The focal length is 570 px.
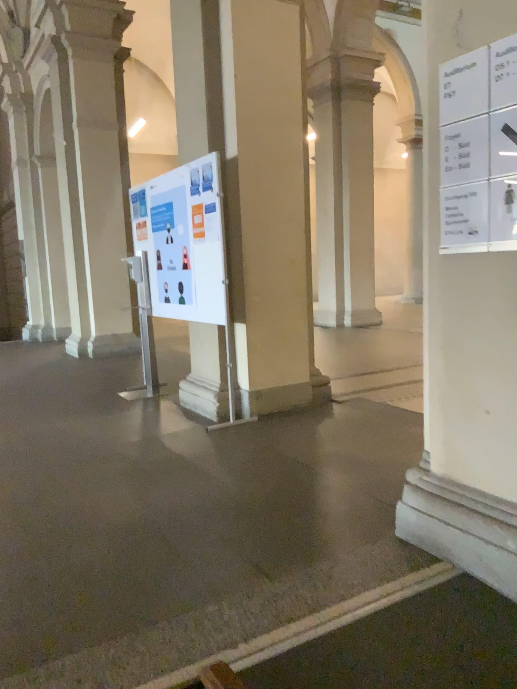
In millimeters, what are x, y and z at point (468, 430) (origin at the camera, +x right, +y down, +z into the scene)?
(786, 349, 2139)

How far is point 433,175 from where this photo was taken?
2.15 m

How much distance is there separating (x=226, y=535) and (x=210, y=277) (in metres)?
2.30

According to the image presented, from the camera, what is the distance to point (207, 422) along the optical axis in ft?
14.2

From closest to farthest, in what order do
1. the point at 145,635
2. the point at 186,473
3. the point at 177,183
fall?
the point at 145,635
the point at 186,473
the point at 177,183

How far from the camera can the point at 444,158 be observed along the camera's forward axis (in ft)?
6.95

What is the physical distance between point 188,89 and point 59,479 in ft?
9.70

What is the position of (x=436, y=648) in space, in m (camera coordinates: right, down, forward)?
(0.53, 0.93, 1.71)

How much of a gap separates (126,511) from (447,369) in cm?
162

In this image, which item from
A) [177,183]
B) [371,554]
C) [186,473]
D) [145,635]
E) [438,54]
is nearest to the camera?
[145,635]

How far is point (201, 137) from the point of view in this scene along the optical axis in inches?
172

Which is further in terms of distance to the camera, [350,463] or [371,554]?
[350,463]

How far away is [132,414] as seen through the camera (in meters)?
4.67

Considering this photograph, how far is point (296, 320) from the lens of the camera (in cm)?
448

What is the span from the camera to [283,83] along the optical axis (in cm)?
423

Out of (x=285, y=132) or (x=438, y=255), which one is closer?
(x=438, y=255)

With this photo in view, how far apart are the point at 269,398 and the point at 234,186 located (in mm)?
1613

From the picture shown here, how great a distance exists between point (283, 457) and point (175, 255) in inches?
87.1

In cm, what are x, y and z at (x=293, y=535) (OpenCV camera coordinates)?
(15, 84, 244)

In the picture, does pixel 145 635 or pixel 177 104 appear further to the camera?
pixel 177 104

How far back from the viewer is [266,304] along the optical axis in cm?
432

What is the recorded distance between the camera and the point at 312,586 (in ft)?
6.67

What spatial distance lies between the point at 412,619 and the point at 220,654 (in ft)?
2.03
